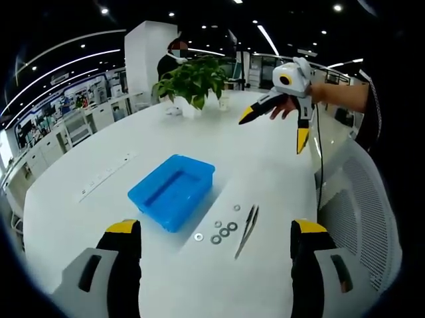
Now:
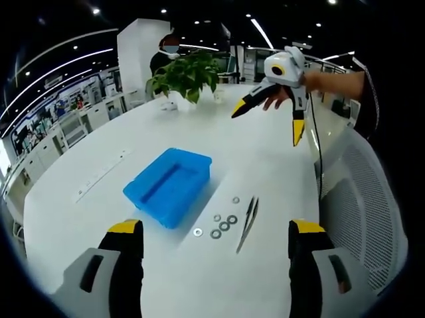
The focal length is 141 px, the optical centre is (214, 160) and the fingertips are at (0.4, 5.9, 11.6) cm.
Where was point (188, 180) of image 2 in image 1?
[192, 186]
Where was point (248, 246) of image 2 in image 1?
[246, 251]
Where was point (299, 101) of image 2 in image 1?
[304, 111]
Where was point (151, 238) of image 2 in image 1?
[152, 239]
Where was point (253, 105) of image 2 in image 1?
[260, 113]
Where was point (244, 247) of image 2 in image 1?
[242, 253]
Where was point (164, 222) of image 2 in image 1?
[166, 226]
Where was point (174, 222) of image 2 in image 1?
[176, 226]
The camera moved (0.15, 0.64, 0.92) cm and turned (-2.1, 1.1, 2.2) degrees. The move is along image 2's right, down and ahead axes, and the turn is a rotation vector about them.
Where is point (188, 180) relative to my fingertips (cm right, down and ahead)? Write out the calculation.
In image 1: (192, 186)
Lens distortion: small
With the camera's turn undone = (192, 186) rotated by (2.1, -1.1, -2.2) degrees = (190, 182)
Parallax in x = 190 − 188 = 2 px, too small to triangulate
Depth by eye ≈ 31.9 cm
Right of the camera ≈ -5.9 cm
Down from the camera ≈ 4.7 cm
Offset = (right, down, depth) − fingertips = (-5.9, 4.7, 31.9) − (0.4, 5.9, 11.6) = (-6.3, -1.2, 20.3) cm
Would the fingertips close on that exact spot? no
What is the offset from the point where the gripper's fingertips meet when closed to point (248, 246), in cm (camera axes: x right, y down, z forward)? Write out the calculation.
In image 1: (246, 251)
Lens distortion: too large to triangulate
Depth by eye ≈ 19.6 cm
Right of the camera ≈ 5.6 cm
Down from the camera ≈ 14.3 cm
Offset = (right, down, depth) − fingertips = (5.6, 14.3, 19.6) − (0.4, 5.9, 11.6) = (5.2, 8.4, 8.0) cm
Would the fingertips close on that exact spot? no
